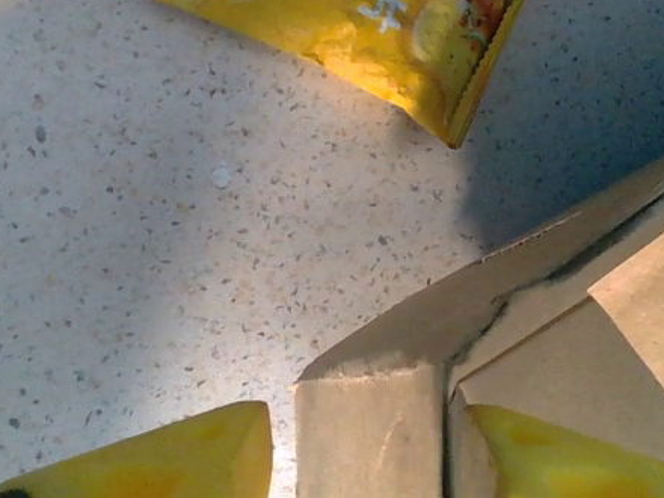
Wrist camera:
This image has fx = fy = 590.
sensor-to-pixel column 17, row 249 distance:
0.213 meters.
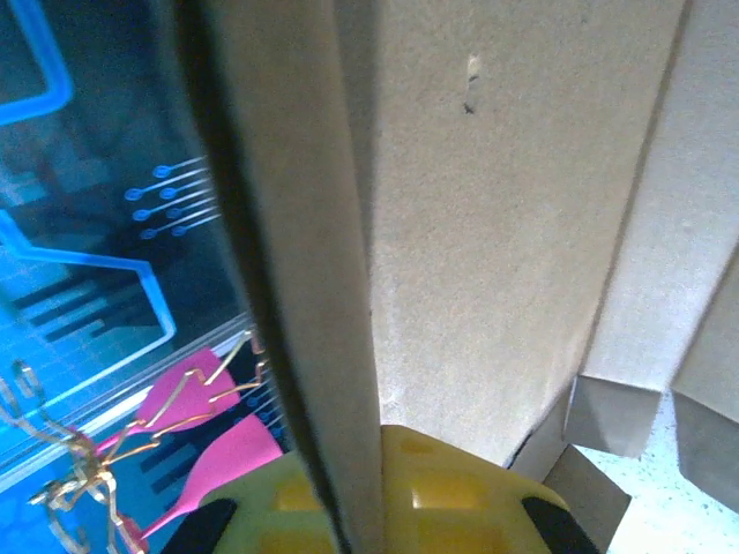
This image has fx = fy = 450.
sensor-to-pixel column 133, row 470 distance:
0.748 meters.
